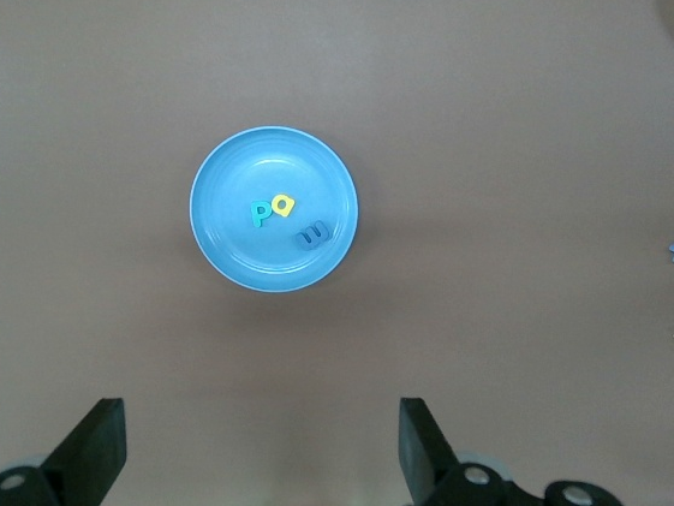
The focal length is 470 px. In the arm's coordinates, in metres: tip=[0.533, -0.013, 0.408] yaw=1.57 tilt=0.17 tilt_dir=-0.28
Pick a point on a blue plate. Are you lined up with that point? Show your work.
Blue plate: at (274, 208)
Spot straight below the gripper: (300, 200)
Gap right in the image ≈ -0.030 m
Gap up in the image ≈ -0.009 m
Image right, in the arm's axes = (cos(yaw), sin(yaw)) = (cos(1.57), sin(1.57)) = (0.001, 1.000)
Image up, in the arm's axes = (-sin(yaw), cos(yaw)) = (-1.000, 0.001)
Move = gap right * image right + gap up * image up = -0.030 * (0.001, 1.000) + (-0.009) * (-1.000, 0.001) = (0.009, -0.030) m
Target = tip + move = (0.533, -0.013) + (0.009, -0.030) = (0.542, -0.043) m
Distance to move = sqrt(0.009^2 + (-0.030)^2) = 0.031 m
Lined up (within 0.02 m)? 0.031 >= 0.02, so no
